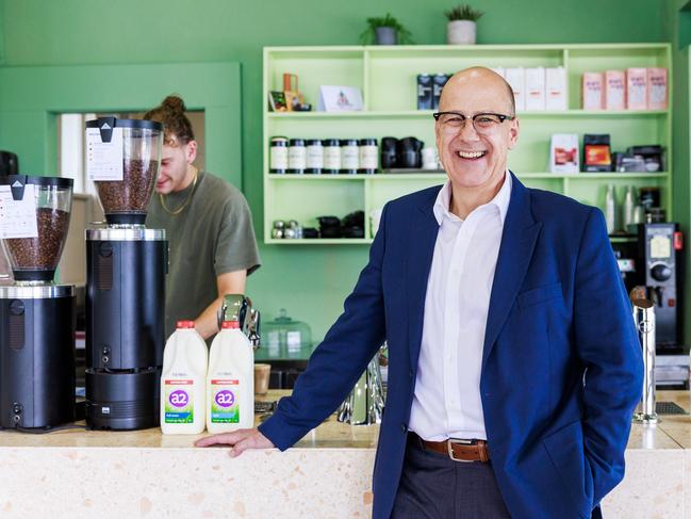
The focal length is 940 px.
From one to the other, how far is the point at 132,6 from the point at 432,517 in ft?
14.2

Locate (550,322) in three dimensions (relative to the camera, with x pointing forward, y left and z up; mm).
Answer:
(1685, -369, -113)

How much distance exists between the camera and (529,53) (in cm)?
511

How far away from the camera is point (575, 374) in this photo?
5.67 feet

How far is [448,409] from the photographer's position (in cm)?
173

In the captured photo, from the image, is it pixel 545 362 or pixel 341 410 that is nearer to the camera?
pixel 545 362

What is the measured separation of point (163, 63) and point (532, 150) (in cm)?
213

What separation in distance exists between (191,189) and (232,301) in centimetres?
104

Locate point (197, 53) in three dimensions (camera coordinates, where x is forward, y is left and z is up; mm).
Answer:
(5348, 843, 1170)

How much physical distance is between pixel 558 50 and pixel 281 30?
1540 millimetres

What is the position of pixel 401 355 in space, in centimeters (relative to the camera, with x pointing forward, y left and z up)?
(181, -11, -18)

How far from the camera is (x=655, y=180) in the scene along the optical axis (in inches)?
202

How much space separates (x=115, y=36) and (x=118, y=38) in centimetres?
2

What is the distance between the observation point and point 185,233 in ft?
10.2

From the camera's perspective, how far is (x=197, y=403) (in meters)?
2.10

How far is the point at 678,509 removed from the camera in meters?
1.98

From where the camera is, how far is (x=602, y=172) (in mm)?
5004

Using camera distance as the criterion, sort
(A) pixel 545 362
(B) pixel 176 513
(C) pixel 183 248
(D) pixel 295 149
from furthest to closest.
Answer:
(D) pixel 295 149 → (C) pixel 183 248 → (B) pixel 176 513 → (A) pixel 545 362

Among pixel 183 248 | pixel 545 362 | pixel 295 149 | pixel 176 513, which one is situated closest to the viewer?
pixel 545 362

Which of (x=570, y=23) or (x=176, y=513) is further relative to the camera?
(x=570, y=23)

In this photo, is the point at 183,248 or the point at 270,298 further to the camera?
the point at 270,298

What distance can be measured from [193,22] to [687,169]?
111 inches

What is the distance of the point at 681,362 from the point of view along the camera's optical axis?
442 cm
